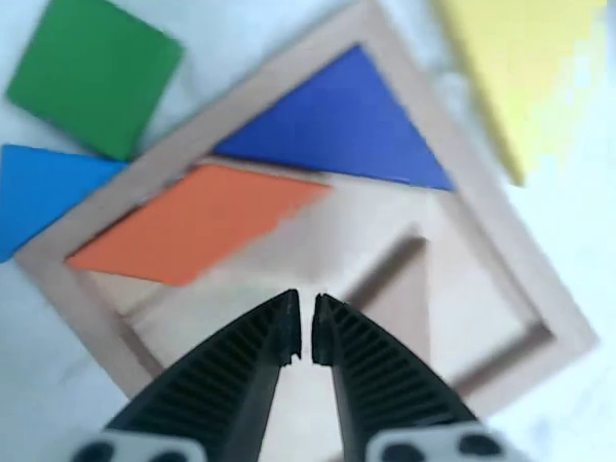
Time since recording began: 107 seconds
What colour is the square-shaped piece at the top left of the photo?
The square-shaped piece is green.
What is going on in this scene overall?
A gripper with dark fingers is held over a wooden tray that looks like part of a tangram-style puzzle. Some flat coloured pieces sit inside the tray, while others lie around it on a pale surface.
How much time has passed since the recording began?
107 seconds
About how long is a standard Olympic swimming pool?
A standard Olympic swimming pool is 50 metres long.
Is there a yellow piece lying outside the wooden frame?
Yes, a yellow piece lies outside the frame.
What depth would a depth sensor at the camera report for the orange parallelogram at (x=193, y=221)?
5.0 inches
